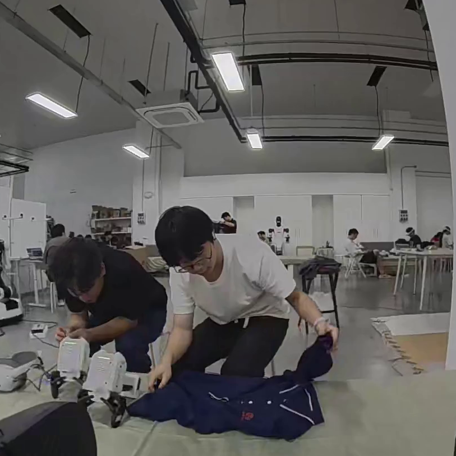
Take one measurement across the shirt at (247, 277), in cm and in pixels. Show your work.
Real span ≈ 48.5 cm
Edges: (170, 283), (290, 274)
Apparent span = √((290 - 170)² + (283 - 274)²) = 120 px
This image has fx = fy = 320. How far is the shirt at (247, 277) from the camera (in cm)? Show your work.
Depth = focal length · real span / apparent span = 320 · 48.5 / 120 = 129.3 cm
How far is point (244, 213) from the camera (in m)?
8.566
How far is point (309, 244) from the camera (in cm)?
850.4
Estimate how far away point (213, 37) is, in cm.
514.4
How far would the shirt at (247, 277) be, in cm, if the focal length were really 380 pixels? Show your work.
Depth = focal length · real span / apparent span = 380 · 48.5 / 120 = 153.6 cm
